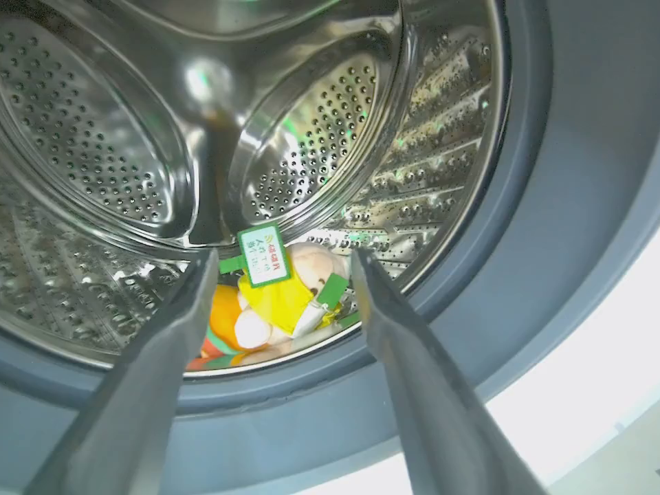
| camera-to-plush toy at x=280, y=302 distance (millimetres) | 304 |
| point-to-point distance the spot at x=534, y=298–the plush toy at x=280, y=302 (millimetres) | 191 |
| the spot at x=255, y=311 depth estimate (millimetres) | 302 |
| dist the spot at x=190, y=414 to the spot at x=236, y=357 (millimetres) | 61 |
